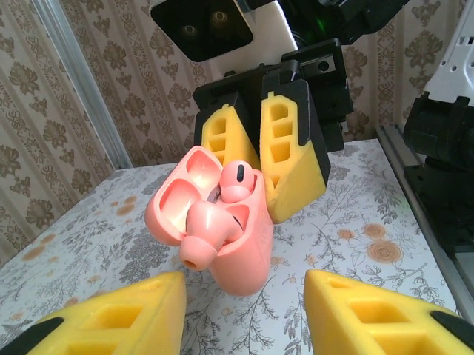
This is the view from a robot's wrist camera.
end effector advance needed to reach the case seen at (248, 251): 0.3 in
